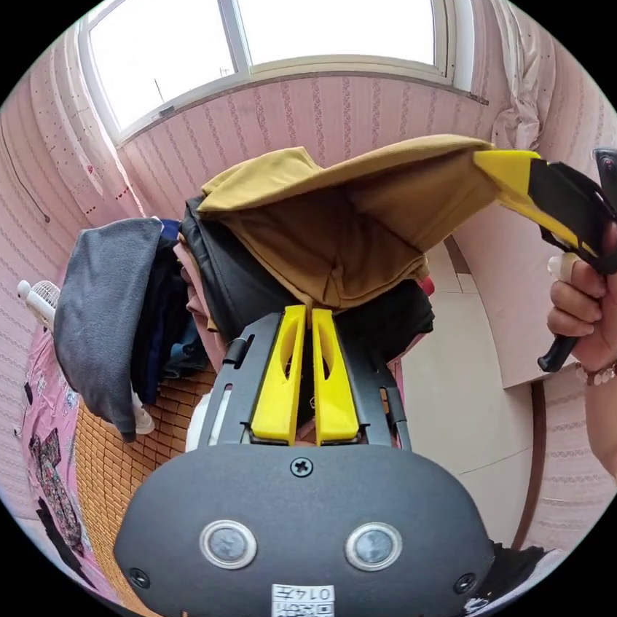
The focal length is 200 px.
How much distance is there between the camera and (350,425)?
62mm

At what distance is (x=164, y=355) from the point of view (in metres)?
0.31

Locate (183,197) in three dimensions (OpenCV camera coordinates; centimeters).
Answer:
(-81.6, -72.4, 107.3)

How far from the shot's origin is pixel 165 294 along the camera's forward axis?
12.43 inches

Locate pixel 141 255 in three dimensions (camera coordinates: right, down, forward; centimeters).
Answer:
(-27.1, -8.5, 26.0)

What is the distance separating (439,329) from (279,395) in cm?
122.6

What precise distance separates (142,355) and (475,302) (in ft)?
5.15

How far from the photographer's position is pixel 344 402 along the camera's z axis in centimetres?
6.9

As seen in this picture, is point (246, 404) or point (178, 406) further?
point (178, 406)

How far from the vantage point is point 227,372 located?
77 mm

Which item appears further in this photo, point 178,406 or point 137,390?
point 178,406

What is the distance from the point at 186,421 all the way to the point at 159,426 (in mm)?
85

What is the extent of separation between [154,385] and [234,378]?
1.064 feet

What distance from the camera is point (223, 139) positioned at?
76.7cm

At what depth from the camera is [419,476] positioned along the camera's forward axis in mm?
41

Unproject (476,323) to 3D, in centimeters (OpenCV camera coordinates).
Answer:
(103.2, 9.7, 100.2)

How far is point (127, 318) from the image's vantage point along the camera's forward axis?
0.762 feet

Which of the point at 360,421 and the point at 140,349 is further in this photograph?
the point at 140,349

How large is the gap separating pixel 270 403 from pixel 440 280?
56.09 inches

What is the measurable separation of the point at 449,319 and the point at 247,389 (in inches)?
51.25

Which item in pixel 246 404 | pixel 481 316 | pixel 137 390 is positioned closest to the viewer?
pixel 246 404

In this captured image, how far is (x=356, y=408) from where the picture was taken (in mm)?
67

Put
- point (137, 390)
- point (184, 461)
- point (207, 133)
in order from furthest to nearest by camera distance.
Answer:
point (207, 133), point (137, 390), point (184, 461)
